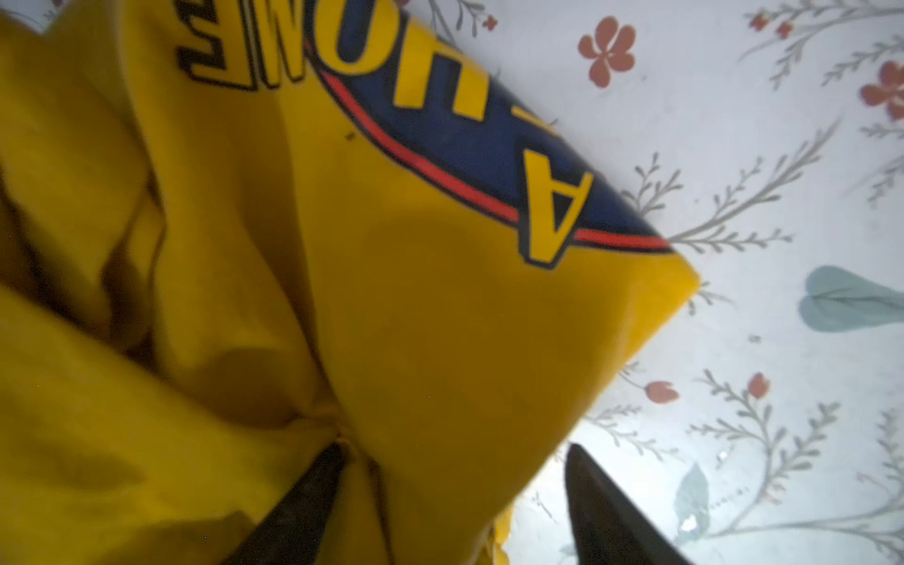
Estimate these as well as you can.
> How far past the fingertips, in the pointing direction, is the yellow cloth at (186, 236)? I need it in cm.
2.5 cm
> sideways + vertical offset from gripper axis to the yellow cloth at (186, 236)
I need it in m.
left 0.074 m, up 0.058 m
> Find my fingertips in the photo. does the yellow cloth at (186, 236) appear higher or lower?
higher
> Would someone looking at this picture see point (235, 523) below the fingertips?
yes
